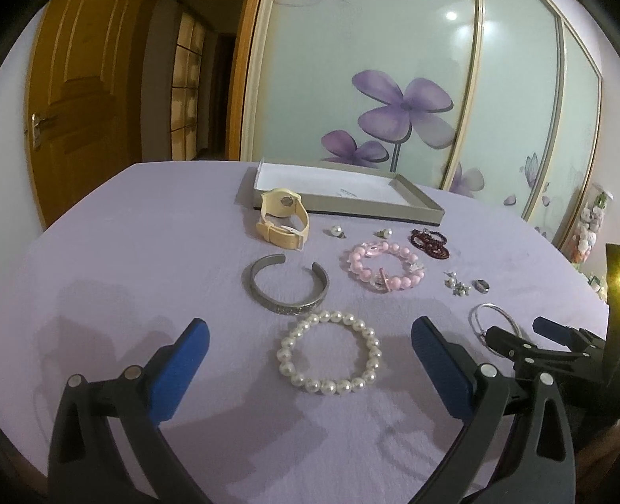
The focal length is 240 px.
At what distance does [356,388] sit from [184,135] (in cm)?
321.8

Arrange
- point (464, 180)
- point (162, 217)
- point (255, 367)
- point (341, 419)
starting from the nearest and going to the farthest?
point (341, 419)
point (255, 367)
point (162, 217)
point (464, 180)

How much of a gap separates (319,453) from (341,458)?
0.50 inches

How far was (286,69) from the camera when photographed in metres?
0.632

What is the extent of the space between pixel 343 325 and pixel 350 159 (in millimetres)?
784

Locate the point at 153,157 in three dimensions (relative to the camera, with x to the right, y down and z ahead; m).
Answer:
(-1.463, -0.882, 1.803)

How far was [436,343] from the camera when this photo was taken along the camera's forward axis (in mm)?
84

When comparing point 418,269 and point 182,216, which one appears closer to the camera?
point 418,269

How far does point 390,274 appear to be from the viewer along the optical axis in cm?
23.7

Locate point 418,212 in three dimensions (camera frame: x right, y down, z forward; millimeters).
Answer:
(164, -60, 340)

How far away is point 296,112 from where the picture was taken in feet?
2.382

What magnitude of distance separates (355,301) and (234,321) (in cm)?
10.0

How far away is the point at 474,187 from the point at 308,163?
3.181 feet

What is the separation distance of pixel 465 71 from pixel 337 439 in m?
1.147

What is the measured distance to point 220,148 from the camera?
11.224 ft

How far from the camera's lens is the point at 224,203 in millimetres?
315

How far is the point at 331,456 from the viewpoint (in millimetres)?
97

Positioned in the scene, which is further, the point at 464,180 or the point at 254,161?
the point at 464,180

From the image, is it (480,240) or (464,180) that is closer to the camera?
(480,240)

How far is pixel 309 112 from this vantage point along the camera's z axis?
731 millimetres

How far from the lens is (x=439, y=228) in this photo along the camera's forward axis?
1.170 ft

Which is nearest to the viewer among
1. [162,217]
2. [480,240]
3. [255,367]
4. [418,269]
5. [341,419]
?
[341,419]

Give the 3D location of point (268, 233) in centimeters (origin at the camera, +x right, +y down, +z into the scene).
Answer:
(-4.3, -1.9, 24.6)
